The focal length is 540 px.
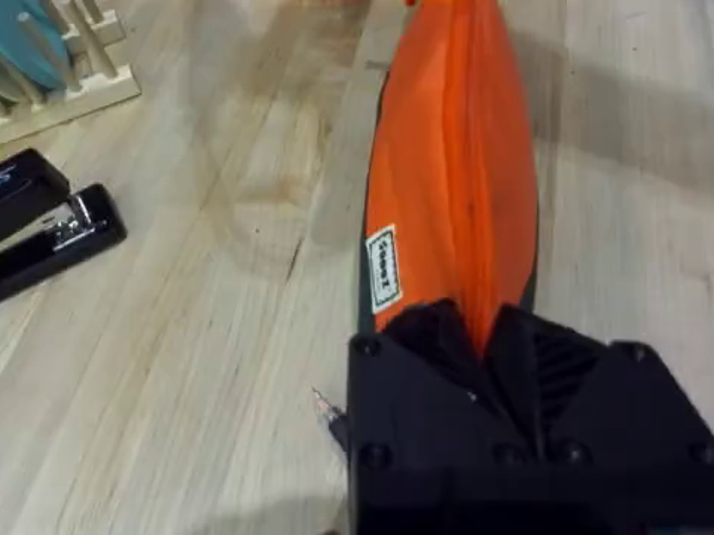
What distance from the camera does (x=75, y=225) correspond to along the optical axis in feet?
1.00

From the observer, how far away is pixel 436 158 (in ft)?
0.68

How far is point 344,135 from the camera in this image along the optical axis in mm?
342

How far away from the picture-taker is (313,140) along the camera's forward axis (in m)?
0.34

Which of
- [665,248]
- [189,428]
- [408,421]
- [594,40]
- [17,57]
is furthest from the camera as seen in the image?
[594,40]

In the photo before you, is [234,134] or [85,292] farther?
[234,134]

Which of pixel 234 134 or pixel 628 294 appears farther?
pixel 234 134

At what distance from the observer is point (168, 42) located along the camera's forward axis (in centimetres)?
40.1

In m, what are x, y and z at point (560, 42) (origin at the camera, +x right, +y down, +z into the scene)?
(0.134, -0.149, 0.366)

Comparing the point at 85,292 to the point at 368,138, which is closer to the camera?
the point at 85,292

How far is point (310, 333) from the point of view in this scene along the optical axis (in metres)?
0.28

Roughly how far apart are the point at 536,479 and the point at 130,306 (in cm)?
25.0

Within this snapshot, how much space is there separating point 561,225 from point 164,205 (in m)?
0.23

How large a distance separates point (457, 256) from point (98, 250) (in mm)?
220

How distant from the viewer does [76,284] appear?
304 millimetres

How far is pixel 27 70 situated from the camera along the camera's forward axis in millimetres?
322

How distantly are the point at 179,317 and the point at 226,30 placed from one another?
0.23m

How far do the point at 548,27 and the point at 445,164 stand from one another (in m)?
0.23

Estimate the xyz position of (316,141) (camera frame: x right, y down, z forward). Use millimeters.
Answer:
(-26, -79, 341)

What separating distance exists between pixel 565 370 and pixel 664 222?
0.19 meters

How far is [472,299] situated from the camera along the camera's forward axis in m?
0.19

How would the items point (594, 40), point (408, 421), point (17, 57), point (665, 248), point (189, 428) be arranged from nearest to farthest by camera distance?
point (408, 421) < point (189, 428) < point (665, 248) < point (17, 57) < point (594, 40)

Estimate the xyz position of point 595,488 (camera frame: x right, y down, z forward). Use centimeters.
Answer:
(4.4, 4.0, 10.0)
